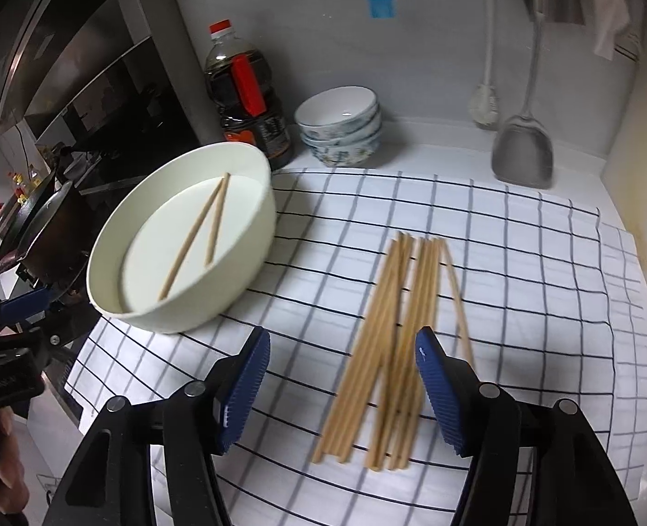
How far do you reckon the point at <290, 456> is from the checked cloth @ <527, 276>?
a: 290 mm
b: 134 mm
a: 290 mm
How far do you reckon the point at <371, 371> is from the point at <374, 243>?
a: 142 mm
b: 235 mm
a: 142 mm
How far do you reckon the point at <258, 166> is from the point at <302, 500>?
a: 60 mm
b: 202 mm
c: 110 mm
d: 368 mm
d: 368 mm
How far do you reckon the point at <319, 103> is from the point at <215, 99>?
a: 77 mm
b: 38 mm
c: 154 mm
c: 154 mm
